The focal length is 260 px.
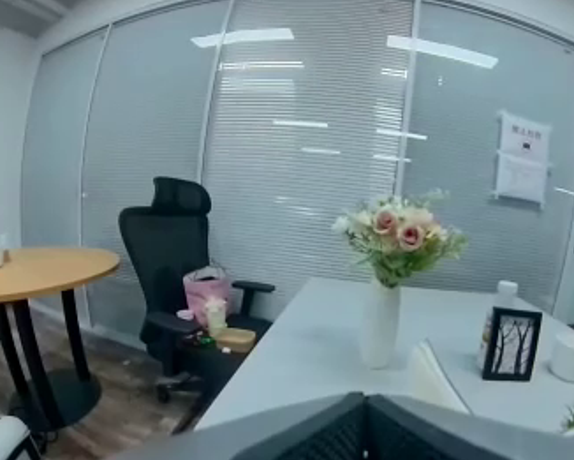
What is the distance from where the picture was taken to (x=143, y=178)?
66.16 inches

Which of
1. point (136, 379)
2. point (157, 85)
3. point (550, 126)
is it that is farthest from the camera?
point (157, 85)

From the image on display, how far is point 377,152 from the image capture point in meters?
1.285

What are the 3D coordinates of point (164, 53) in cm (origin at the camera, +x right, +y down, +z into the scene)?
(-84.2, -112.8, 161.5)

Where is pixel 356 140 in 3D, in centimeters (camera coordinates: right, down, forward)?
(33.7, -46.9, 131.3)

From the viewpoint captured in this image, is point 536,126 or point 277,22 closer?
point 536,126

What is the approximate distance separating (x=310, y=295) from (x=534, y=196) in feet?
4.375

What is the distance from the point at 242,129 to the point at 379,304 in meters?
1.305

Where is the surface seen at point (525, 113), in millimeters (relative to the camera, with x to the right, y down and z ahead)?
(1255, -712, 1042)

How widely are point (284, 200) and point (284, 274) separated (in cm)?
39.5

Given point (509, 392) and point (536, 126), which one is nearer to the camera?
point (509, 392)

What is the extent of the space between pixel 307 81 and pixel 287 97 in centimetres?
13.3

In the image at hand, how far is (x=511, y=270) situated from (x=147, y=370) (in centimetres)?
230.0

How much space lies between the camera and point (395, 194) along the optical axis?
1269 millimetres

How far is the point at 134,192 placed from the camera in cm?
170.5

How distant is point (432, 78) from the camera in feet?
3.888

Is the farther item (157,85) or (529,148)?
(157,85)

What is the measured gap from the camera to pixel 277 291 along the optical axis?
57.73 inches

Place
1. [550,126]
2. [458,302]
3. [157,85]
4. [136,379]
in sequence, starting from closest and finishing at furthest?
[458,302] < [550,126] < [136,379] < [157,85]

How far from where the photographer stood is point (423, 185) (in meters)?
1.228

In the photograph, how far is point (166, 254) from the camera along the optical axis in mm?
1258

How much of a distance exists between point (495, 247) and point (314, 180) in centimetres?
105.2

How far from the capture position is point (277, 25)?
1408mm
